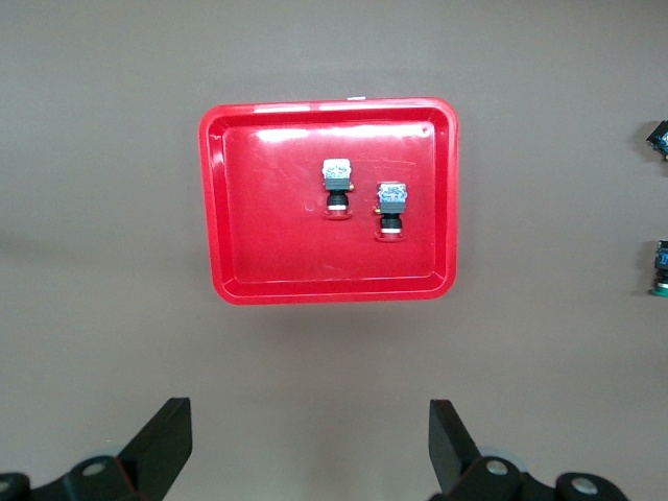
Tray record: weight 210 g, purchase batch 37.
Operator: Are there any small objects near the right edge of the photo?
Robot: Yes, two small objects are partly visible near the right edge.
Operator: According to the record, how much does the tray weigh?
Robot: The record gives the tray's weight as 210 g.
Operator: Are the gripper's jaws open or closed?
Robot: The gripper's jaws are open, with a wide gap between them.
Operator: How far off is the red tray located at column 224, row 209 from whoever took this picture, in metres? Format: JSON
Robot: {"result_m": 0.553}
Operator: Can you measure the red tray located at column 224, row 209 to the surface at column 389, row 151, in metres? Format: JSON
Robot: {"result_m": 0.237}
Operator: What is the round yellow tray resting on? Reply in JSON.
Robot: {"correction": "The tray is red and rectangular, not round and yellow.", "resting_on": "a plain grey surface"}
